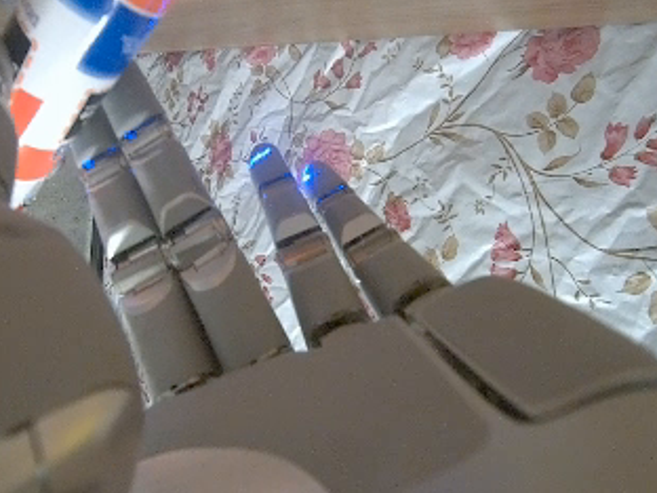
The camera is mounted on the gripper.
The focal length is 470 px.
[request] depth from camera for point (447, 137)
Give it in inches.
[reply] 21.4 in
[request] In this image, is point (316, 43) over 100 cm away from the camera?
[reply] nope
